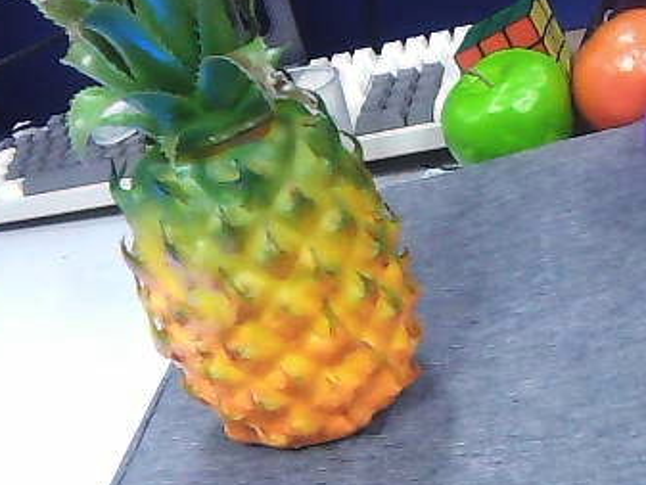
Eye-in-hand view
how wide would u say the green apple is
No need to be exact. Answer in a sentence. The estimated width of the green apple is 8 centimetres.
